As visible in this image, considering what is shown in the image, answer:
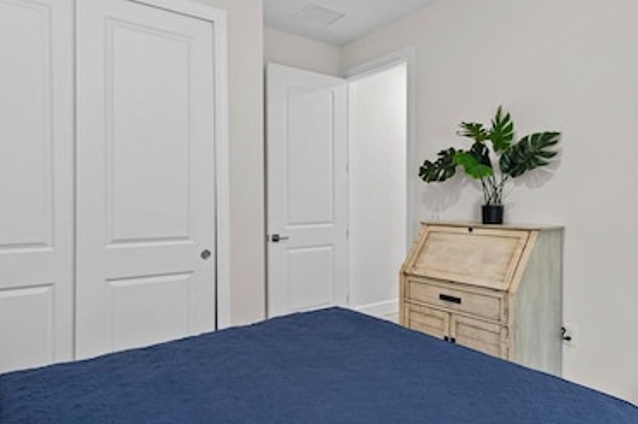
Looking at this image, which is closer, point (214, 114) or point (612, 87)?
point (612, 87)

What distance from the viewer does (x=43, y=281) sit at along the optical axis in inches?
95.2

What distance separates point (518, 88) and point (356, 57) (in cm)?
173

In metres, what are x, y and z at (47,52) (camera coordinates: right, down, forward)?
(-1.33, -0.79, 2.40)

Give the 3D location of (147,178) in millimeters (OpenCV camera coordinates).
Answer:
(-938, -192, 2674)

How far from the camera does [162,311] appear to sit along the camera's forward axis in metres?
2.74

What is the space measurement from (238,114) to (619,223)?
226 centimetres

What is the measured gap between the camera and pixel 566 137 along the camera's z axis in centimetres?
248

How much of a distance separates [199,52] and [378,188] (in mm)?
2351

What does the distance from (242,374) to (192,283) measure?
1591 mm

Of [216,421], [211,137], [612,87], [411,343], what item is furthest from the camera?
[211,137]

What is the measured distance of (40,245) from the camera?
241 cm

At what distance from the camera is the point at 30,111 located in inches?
92.9

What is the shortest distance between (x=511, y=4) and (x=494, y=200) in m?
1.24

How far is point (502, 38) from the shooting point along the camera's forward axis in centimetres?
282

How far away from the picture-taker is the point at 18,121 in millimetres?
2335

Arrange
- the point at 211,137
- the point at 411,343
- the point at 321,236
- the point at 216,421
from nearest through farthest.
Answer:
the point at 216,421 < the point at 411,343 < the point at 211,137 < the point at 321,236

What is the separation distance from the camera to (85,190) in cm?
250

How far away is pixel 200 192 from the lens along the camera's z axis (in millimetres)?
2840

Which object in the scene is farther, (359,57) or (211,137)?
(359,57)

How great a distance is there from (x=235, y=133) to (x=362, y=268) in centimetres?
213

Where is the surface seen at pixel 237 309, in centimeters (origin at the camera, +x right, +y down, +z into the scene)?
(-49, 60, 297)

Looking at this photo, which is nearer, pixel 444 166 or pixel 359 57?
pixel 444 166
